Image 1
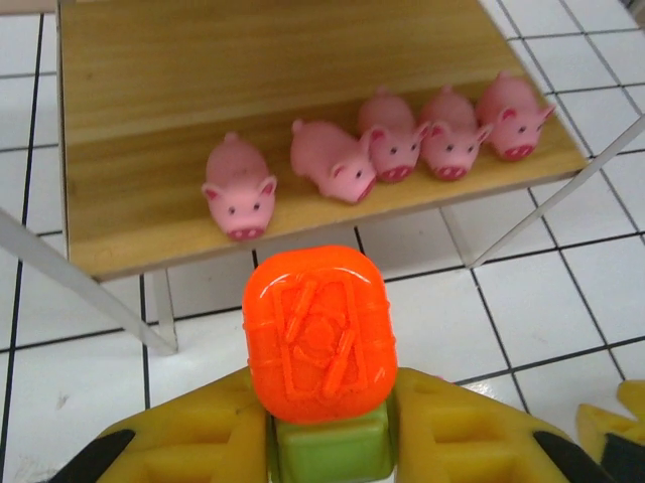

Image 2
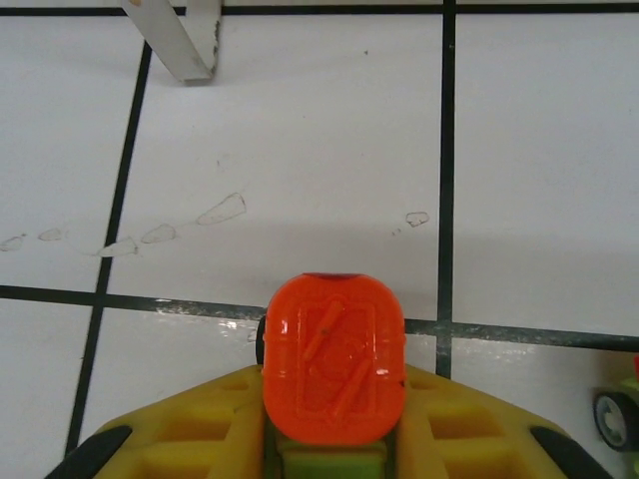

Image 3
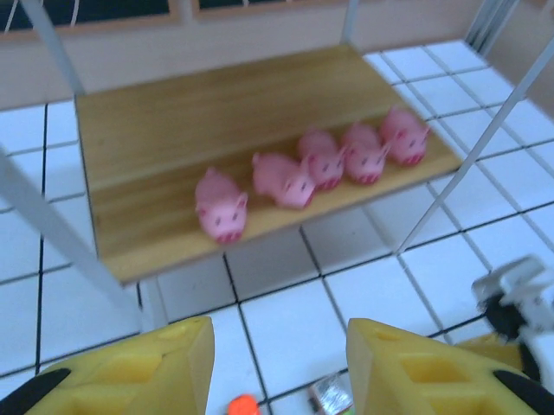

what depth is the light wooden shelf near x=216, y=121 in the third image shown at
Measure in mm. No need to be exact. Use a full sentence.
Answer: The light wooden shelf near x=216, y=121 in the third image shown lies at roughly 299 mm from the camera.
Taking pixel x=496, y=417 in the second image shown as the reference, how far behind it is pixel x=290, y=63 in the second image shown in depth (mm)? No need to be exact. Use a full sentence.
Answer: Measured from the camera, pixel x=290, y=63 in the second image shown sits behind pixel x=496, y=417 in the second image shown by 60 mm.
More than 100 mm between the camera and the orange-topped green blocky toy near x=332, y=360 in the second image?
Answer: Nope
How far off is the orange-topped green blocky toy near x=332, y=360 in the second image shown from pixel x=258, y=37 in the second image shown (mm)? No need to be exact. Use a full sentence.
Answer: The segment joining pixel x=258, y=37 in the second image shown and the orange-topped green blocky toy near x=332, y=360 in the second image shown has a length of 111 mm.
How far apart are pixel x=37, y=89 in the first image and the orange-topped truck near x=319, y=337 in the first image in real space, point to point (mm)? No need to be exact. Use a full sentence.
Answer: The real-world distance between pixel x=37, y=89 in the first image and the orange-topped truck near x=319, y=337 in the first image is approximately 502 mm.
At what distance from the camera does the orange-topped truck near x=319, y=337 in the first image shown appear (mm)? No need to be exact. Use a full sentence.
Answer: Along the camera's viewing axis, the orange-topped truck near x=319, y=337 in the first image shown is 65 mm out.
